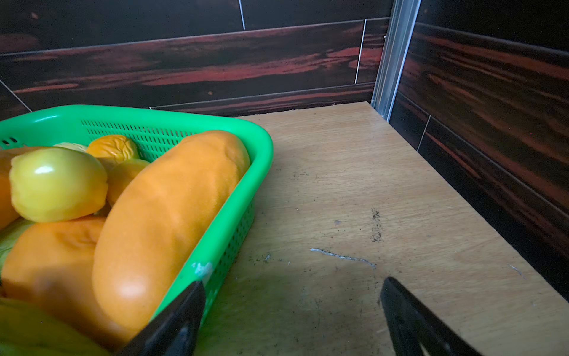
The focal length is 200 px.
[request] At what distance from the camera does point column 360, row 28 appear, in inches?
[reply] 14.9 in.
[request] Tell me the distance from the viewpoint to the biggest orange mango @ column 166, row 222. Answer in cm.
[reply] 12.7 cm.
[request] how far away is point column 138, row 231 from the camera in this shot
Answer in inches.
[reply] 4.8 in.
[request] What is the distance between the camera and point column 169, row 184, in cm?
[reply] 14.3 cm.
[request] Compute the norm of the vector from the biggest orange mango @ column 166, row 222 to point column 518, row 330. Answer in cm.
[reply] 27.0 cm.
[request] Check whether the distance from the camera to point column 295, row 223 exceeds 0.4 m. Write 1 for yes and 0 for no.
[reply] 0
